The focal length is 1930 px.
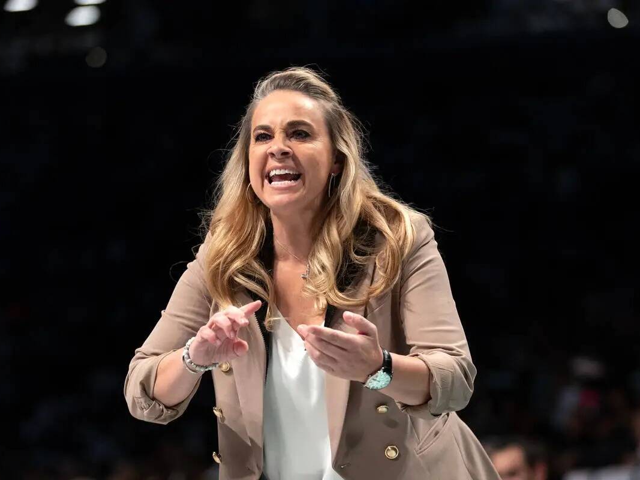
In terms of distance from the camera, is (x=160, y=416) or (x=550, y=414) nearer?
(x=160, y=416)

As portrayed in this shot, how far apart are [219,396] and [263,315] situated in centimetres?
17

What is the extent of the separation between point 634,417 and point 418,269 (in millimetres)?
6111

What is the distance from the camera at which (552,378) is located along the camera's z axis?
35.7 ft

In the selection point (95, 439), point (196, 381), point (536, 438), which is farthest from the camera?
point (95, 439)

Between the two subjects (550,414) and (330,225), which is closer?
(330,225)

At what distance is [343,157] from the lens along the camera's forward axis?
379cm

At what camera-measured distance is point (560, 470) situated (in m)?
8.47

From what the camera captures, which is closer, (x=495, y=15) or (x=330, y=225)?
(x=330, y=225)

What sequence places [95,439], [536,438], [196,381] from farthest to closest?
1. [95,439]
2. [536,438]
3. [196,381]

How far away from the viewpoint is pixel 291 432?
3474mm

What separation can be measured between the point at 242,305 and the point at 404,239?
32 centimetres

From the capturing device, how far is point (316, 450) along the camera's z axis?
3449mm

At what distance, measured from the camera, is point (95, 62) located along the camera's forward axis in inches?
520

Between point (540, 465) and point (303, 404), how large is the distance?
7.33 ft

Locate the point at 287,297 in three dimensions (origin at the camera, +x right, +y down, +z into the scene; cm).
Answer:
(-6, 11, 364)

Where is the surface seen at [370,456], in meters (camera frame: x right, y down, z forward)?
(0.09, 0.38, 3.37)

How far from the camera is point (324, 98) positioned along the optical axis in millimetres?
3756

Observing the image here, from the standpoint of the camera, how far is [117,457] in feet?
35.8

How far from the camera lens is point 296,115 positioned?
11.9ft

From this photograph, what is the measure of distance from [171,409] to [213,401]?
8.26m

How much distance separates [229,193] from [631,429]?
5809 mm

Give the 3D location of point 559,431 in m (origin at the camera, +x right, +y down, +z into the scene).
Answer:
(1.23, 0.98, 9.89)
